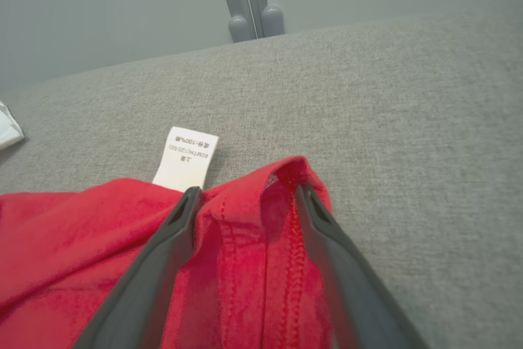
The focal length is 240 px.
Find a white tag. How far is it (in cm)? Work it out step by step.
Location: (192, 144)
Edges: (163, 153), (207, 167)
Apparent size = sqrt((207 - 163)^2 + (167 - 153)^2) = 46 px
Actual size: about 2.5 cm
Distance from the camera = focal length * actual size / apparent size = 240 * 2.5 / 46 = 13.0 cm
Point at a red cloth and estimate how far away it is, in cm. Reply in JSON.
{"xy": [34, 252], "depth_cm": 11.2}
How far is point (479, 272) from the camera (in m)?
0.079
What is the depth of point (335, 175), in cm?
10.9
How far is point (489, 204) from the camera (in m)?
0.089
